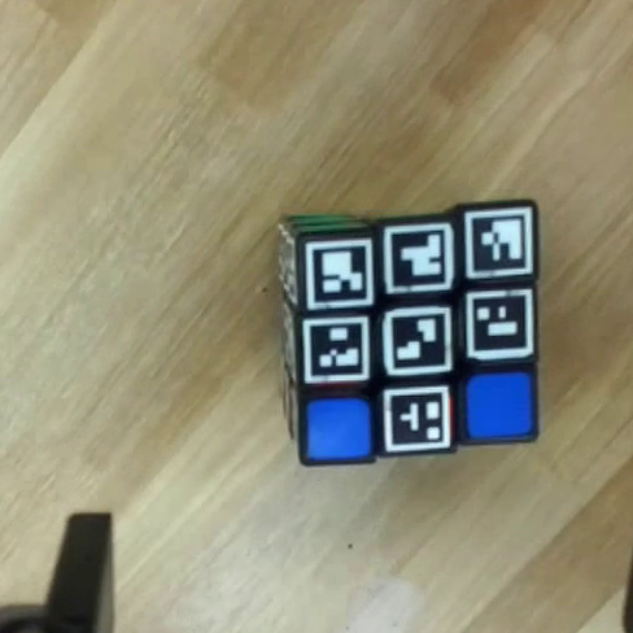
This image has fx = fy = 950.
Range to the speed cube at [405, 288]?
217mm
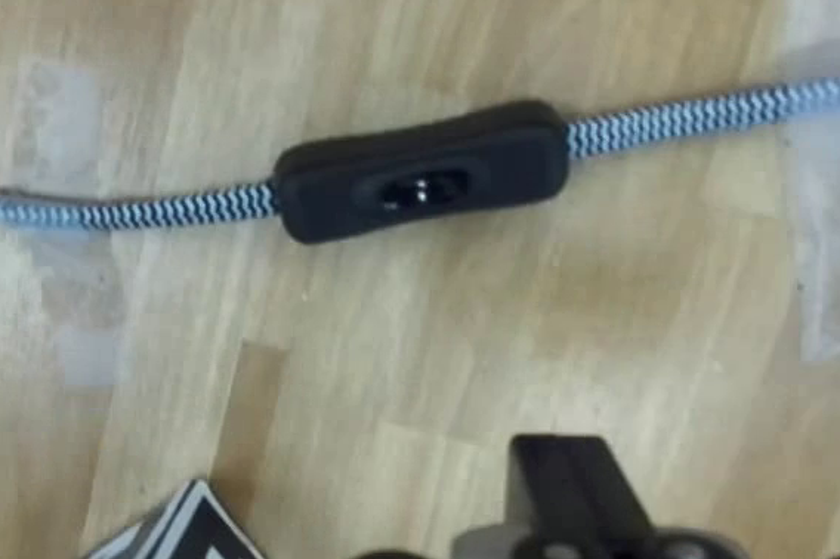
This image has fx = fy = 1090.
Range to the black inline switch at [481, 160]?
203mm
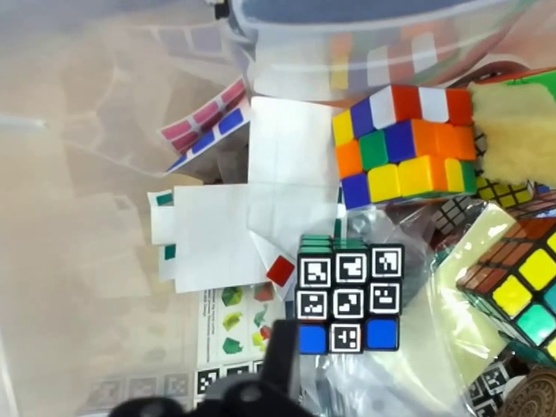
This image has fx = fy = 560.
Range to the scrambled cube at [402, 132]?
280mm
